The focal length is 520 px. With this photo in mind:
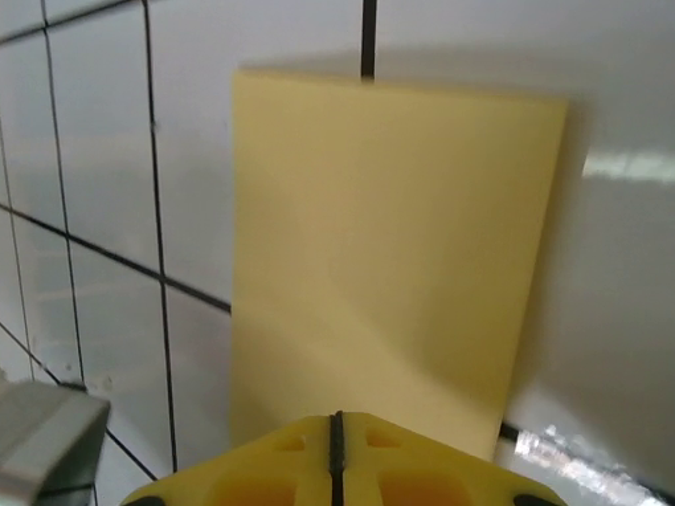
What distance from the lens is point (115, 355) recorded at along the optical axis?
24.5 centimetres

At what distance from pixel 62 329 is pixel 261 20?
0.23m

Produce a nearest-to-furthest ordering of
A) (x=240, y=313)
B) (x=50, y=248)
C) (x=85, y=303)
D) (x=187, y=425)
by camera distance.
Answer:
(x=240, y=313)
(x=187, y=425)
(x=85, y=303)
(x=50, y=248)

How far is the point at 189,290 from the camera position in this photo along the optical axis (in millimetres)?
186

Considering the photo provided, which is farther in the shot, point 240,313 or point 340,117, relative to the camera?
point 240,313

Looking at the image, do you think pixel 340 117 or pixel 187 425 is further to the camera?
pixel 187 425

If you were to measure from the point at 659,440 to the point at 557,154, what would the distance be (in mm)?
50

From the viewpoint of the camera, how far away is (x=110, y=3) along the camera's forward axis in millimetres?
192

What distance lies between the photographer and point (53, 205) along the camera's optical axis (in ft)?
0.89

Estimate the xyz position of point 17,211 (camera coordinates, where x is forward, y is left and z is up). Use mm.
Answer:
(321, 200, 26)

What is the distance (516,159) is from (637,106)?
2.1cm

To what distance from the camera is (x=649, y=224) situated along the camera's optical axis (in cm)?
8.2

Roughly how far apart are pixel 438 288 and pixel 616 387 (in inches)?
1.47

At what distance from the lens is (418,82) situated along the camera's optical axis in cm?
10.6

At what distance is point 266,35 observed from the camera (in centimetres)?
13.5

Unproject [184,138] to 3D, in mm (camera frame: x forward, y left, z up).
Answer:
(171, 50, 38)

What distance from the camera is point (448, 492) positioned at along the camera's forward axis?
0.230 ft

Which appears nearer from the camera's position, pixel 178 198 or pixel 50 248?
pixel 178 198

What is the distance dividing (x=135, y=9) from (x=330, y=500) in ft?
0.58

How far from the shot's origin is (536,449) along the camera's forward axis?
0.334 feet

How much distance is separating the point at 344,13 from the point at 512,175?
0.176 feet

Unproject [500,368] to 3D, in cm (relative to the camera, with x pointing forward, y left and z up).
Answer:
(10.4, -3.2, -2.3)

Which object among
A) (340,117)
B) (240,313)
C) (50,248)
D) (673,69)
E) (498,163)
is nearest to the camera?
(673,69)
